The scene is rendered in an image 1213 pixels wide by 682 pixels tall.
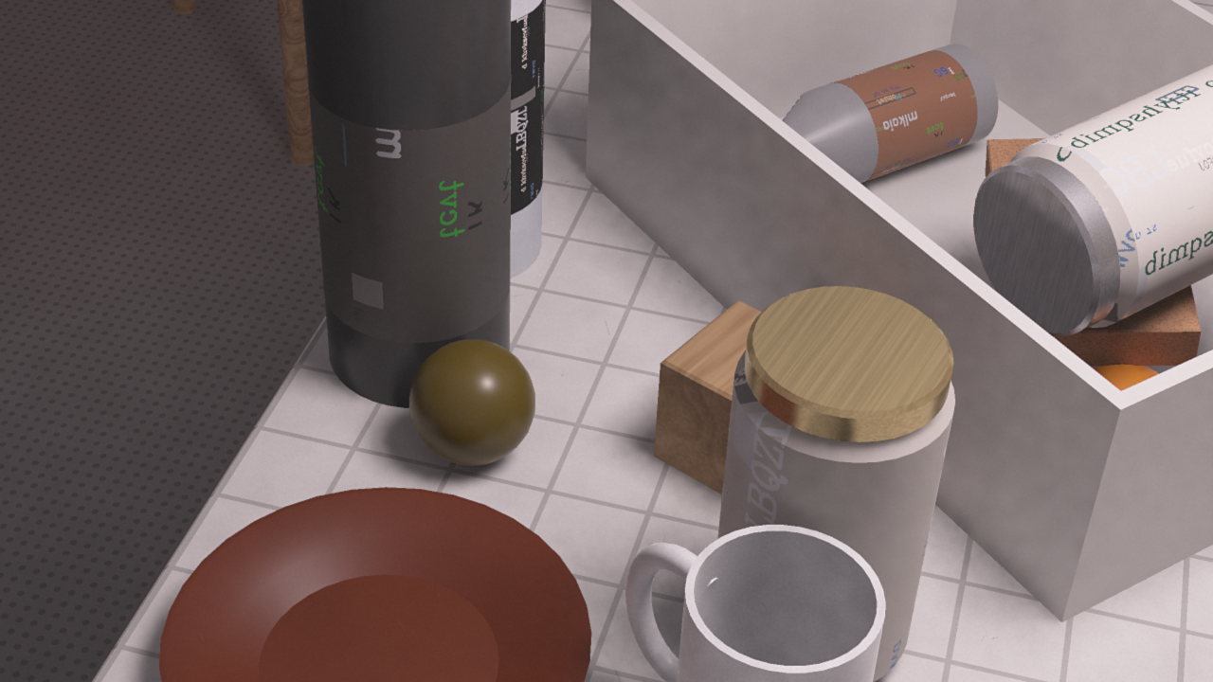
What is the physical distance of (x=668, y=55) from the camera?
92.3cm

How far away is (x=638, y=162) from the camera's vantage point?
0.98 metres

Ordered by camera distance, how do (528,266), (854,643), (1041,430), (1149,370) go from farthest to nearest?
(528,266) > (1149,370) > (1041,430) > (854,643)

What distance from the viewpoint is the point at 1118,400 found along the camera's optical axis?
0.73m

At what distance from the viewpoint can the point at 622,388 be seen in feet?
2.97

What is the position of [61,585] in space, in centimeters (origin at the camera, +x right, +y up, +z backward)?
(-46.8, -21.0, -162.2)

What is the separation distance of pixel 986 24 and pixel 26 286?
1.18m

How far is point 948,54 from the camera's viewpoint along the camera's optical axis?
104.1 centimetres

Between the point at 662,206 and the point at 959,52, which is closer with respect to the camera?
the point at 662,206

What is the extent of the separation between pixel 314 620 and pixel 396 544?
5.0 centimetres

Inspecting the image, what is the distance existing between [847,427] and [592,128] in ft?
1.27

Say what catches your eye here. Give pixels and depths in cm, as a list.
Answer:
- jar (1105, 211): 77.0 cm

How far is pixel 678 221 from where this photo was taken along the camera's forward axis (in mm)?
968

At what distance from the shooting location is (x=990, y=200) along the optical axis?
809mm

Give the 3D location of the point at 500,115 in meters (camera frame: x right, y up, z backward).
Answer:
(-0.046, 0.098, -0.816)

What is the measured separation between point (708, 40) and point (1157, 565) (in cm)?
37.8

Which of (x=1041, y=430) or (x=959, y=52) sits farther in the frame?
(x=959, y=52)

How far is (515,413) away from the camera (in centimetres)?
83.0
